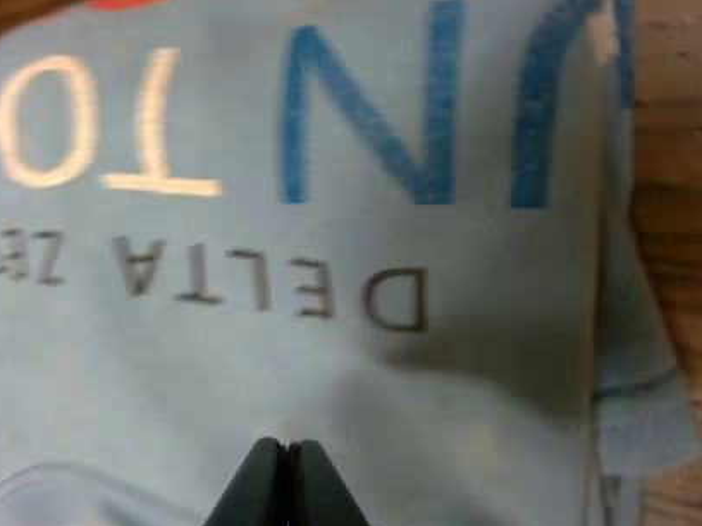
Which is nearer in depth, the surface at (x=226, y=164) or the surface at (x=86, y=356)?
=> The surface at (x=226, y=164) is nearer the lens.
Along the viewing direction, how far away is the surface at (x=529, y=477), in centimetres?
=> I'd estimate 13.1 cm.
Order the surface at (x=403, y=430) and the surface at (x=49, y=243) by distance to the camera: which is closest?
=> Should be the surface at (x=403, y=430).
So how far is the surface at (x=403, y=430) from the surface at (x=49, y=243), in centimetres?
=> Close to 11.9 cm.
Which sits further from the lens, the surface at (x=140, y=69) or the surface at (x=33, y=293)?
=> The surface at (x=33, y=293) is the farther one.
